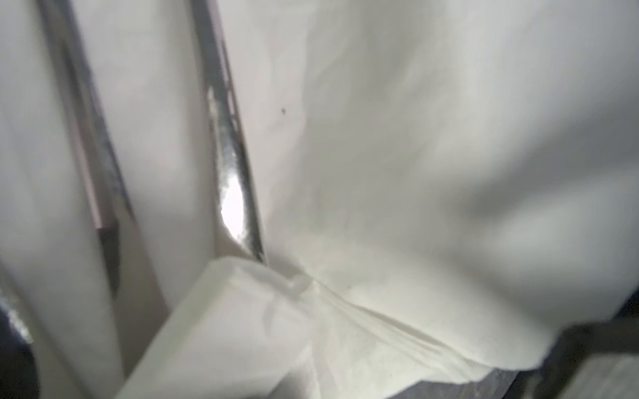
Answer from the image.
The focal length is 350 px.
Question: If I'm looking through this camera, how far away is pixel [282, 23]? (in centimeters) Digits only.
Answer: 7.2

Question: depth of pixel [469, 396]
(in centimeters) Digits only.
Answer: 21.8

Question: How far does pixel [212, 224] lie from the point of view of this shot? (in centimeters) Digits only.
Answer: 7.0

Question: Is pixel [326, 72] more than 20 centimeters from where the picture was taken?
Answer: no

